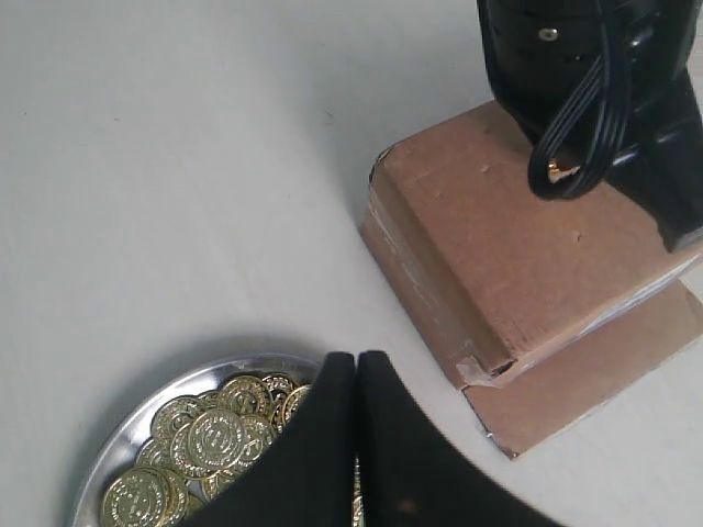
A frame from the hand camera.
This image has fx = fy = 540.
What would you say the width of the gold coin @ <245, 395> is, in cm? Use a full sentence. The width across the gold coin @ <245, 395> works out to 3.1 cm.
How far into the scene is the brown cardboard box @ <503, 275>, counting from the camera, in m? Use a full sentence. Seen from the camera, the brown cardboard box @ <503, 275> lies at a depth of 0.281 m.
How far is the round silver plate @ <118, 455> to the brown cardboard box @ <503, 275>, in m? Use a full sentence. The actual distance between the round silver plate @ <118, 455> and the brown cardboard box @ <503, 275> is close to 0.242 m.
